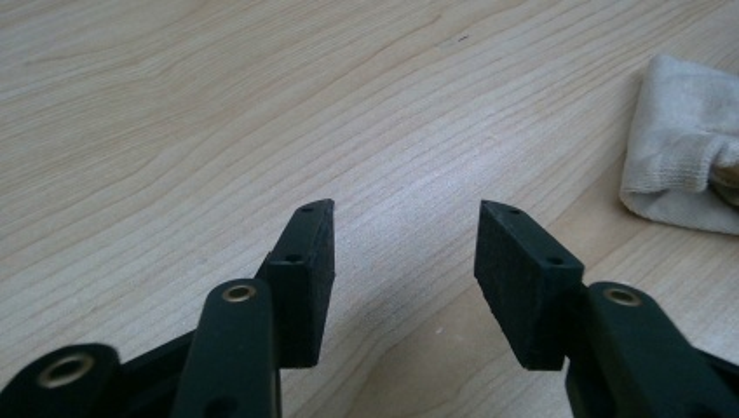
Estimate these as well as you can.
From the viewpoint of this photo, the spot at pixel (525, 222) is 8.8 cm away.
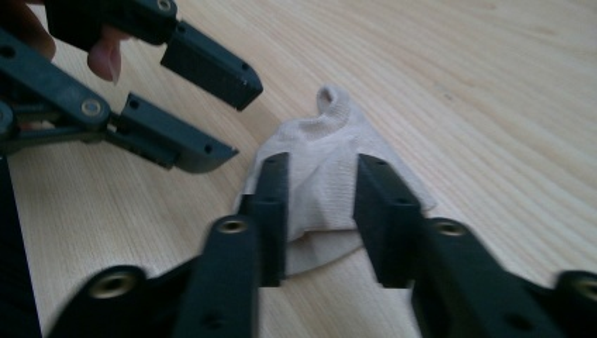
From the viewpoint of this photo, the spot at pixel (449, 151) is 17.2 cm away.
